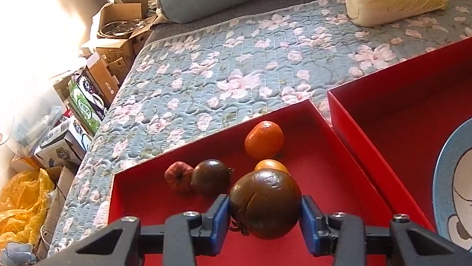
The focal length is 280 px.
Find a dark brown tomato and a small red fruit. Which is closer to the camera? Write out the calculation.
Dark brown tomato: at (265, 205), depth ≈ 13.5 cm
Small red fruit: at (178, 177), depth ≈ 26.5 cm
Depths: 13.5 < 26.5
Closer: dark brown tomato
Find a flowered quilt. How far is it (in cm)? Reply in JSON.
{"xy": [227, 68], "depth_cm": 44.9}
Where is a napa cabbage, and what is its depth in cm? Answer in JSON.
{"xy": [393, 0], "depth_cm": 39.9}
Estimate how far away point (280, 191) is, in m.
0.138
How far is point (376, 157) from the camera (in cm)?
18.4
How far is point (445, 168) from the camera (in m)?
0.197
